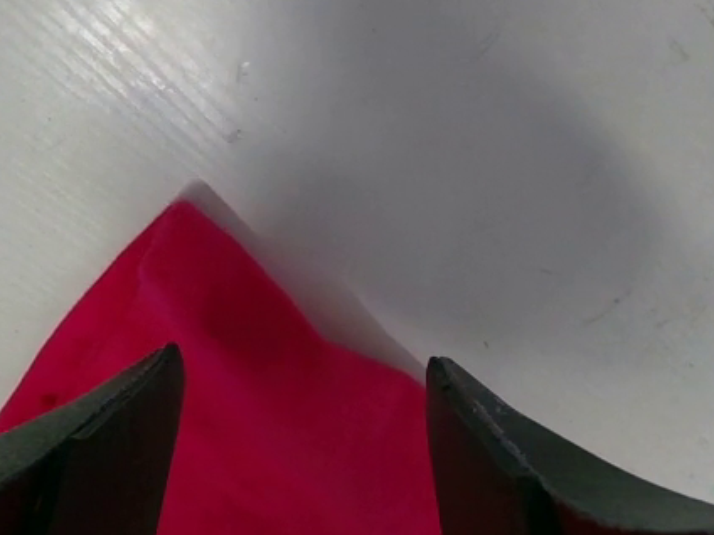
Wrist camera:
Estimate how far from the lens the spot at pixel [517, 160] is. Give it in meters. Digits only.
0.166
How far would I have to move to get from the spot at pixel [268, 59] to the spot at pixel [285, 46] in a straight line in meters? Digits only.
0.005
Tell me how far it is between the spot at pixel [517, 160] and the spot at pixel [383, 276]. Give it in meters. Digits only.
0.047
